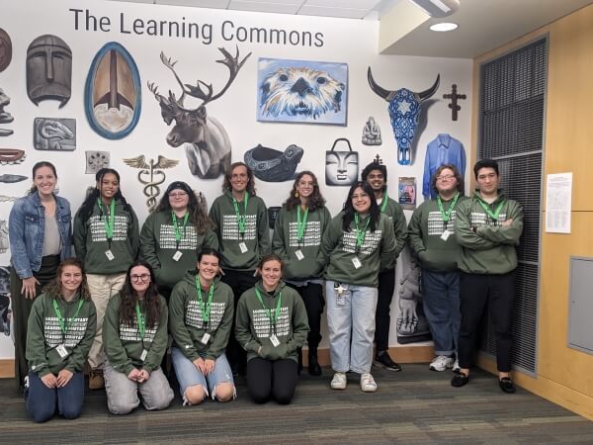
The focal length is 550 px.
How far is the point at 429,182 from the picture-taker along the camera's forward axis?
4.79 meters

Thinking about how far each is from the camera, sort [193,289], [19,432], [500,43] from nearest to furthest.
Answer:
[19,432]
[193,289]
[500,43]

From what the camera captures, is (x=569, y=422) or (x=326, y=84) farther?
(x=326, y=84)

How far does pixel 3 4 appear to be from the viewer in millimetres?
4017

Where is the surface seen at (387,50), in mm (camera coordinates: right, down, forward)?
(765, -1441, 4643)

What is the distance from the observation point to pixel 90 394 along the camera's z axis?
3.78m

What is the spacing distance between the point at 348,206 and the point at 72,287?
2.02 metres

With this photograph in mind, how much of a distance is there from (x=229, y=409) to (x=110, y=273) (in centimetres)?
129

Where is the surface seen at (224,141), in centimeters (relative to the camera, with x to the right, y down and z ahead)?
(-58, -65, 442)

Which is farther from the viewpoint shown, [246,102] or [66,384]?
[246,102]

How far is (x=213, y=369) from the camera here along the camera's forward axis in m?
3.68

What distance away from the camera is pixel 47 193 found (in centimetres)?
371

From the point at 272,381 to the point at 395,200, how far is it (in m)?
1.93

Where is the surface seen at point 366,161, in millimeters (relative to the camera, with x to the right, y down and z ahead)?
(591, -519, 4705)

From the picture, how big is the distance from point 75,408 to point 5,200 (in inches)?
69.0

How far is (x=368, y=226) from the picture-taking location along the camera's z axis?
4072 mm

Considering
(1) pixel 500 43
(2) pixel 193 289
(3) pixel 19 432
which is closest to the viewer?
(3) pixel 19 432

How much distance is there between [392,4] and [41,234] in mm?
3174

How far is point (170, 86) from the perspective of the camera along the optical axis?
4.32 metres

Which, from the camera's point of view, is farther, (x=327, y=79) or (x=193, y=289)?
(x=327, y=79)

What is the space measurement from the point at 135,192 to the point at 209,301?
1.16 metres

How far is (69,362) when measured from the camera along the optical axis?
11.0ft

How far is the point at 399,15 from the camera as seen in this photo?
4.32 m
